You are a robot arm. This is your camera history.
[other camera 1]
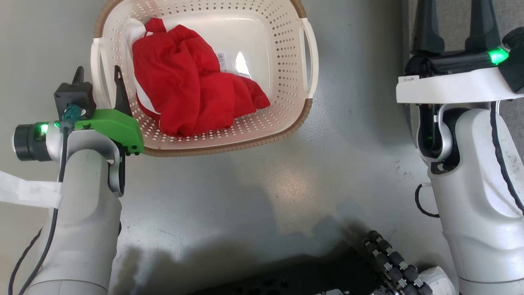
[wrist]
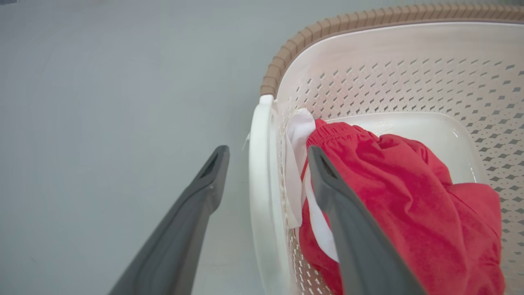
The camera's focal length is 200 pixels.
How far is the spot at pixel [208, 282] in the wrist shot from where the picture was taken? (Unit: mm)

224 mm.

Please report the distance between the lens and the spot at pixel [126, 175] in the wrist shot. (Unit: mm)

261 mm.

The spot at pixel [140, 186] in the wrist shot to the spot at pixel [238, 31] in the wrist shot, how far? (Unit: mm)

269 mm.

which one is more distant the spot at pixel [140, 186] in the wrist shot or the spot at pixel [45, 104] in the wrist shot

The spot at pixel [45, 104] in the wrist shot.

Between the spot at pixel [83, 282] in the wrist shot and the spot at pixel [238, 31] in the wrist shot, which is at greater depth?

The spot at pixel [238, 31] in the wrist shot.

